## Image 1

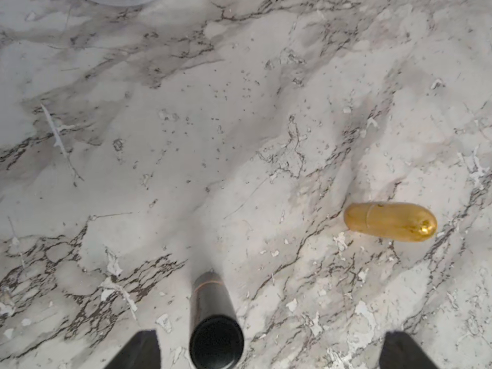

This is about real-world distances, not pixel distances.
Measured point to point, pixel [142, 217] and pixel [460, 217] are 21.4 centimetres apart.
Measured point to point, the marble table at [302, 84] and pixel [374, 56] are 5.8 centimetres apart.
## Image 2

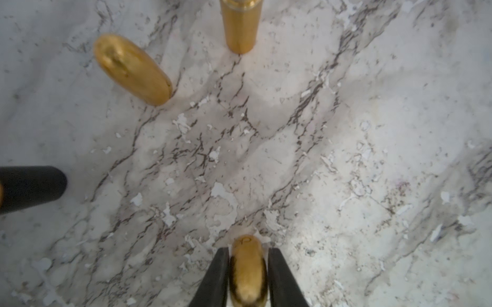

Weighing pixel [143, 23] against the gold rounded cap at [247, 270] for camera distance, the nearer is the gold rounded cap at [247, 270].
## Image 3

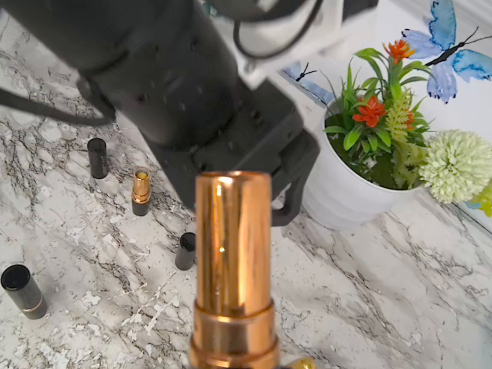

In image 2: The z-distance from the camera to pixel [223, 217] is 10.3 centimetres.
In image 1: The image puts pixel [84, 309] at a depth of 19.4 centimetres.
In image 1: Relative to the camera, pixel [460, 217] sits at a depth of 23.0 centimetres.
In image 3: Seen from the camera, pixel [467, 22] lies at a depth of 45.5 centimetres.
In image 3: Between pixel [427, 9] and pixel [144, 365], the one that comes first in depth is pixel [144, 365].
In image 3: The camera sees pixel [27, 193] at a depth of 37.1 centimetres.
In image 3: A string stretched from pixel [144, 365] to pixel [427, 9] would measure 50.7 centimetres.
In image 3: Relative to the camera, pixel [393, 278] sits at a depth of 44.8 centimetres.
